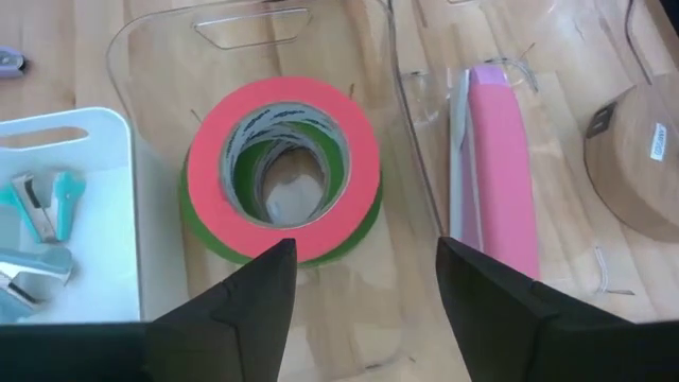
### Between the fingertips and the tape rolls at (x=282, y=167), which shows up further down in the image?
The fingertips are further down in the image.

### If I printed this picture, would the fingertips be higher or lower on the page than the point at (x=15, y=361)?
The fingertips are higher in the picture.

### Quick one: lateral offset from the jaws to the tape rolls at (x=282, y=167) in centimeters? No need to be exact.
I'd say 6 centimeters to the left.

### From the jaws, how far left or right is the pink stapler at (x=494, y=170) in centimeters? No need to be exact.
Should be 10 centimeters to the right.

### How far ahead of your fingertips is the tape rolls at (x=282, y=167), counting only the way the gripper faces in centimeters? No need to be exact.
Roughly 18 centimeters.

